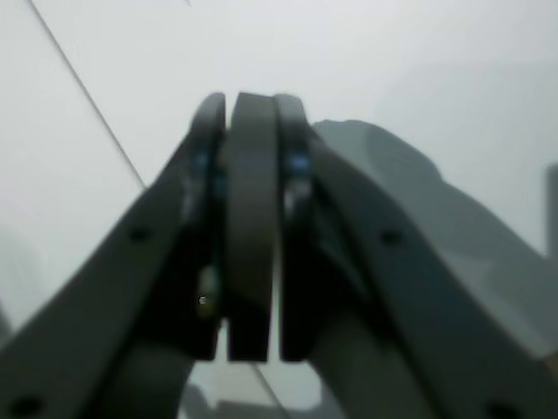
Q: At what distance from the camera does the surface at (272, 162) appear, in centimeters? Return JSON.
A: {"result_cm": 8.8}
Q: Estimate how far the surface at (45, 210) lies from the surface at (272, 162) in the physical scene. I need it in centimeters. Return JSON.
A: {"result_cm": 9.4}
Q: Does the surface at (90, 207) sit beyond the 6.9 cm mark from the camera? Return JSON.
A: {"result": true}
